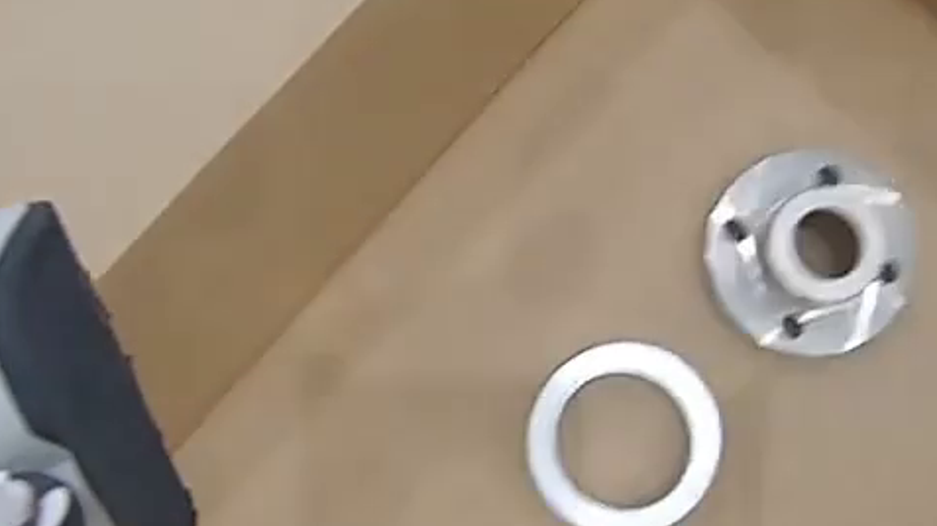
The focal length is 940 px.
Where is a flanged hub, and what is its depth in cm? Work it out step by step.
Location: (808, 260)
Opposite edges: (705, 241), (911, 267)
Apparent span = √((911 - 705)² + (267 - 241)²) = 208 px
Physical span ≈ 5.6 cm
Depth = focal length × physical span / apparent span = 940 × 5.6 / 208 = 25.3 cm
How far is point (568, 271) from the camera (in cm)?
26.1
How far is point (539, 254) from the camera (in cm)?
26.2
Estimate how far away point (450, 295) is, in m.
0.261
